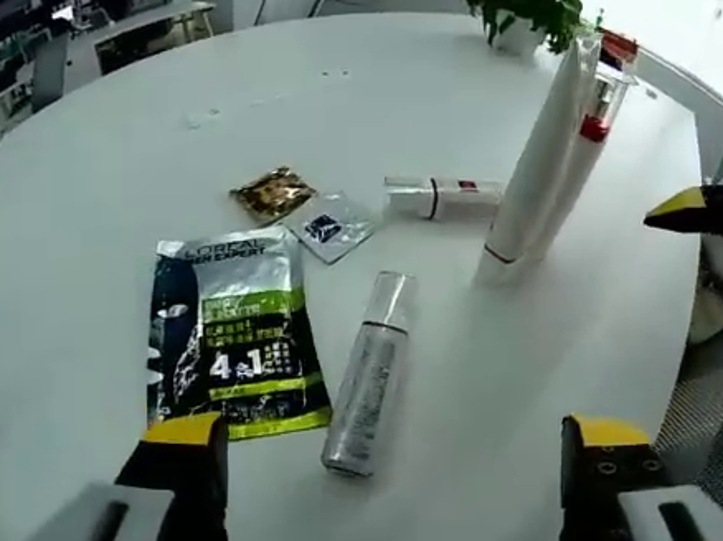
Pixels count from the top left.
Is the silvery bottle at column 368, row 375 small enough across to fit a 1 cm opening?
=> No.
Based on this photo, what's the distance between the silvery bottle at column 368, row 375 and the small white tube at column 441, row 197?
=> Looks like 16.4 cm.
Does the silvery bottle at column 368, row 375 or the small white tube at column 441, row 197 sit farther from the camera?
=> The small white tube, I'd say.
